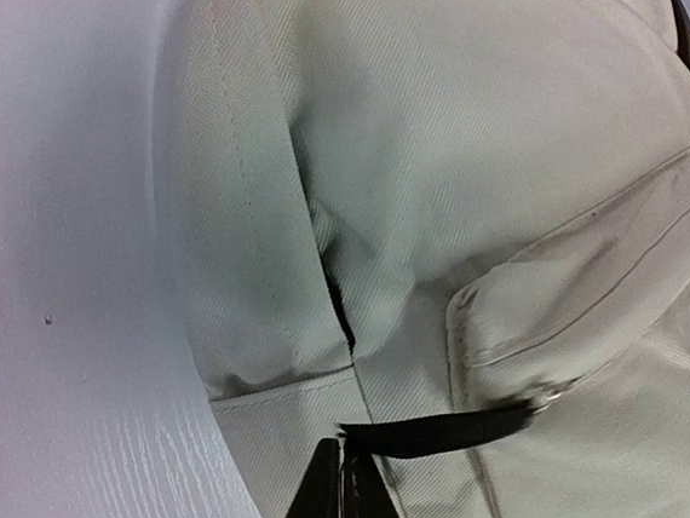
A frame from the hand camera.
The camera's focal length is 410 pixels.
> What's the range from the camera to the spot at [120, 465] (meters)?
0.158 m
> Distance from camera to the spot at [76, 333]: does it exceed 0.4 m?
No
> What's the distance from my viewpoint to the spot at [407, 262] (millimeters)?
145 mm
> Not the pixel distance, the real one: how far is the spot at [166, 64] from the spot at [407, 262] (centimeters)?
14.7 cm
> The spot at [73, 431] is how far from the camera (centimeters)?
15.2 cm
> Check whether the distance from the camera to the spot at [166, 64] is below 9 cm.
No
